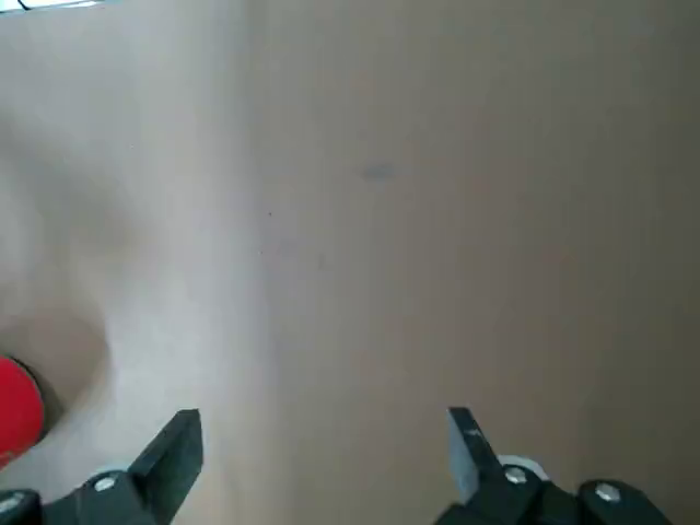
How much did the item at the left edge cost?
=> The photo doesn't show its price, so I can't tell.
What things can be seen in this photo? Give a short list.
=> Two black gripper fingers, a red object, a plain surface
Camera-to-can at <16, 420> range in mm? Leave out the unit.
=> 606
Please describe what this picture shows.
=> A robot gripper's two black fingers reach in from the bottom over a mostly bare, beige-grey surface, with part of a rounded red object at the left edge.
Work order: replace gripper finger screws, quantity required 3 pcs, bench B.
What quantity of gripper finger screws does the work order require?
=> The work order requires 3 pcs.
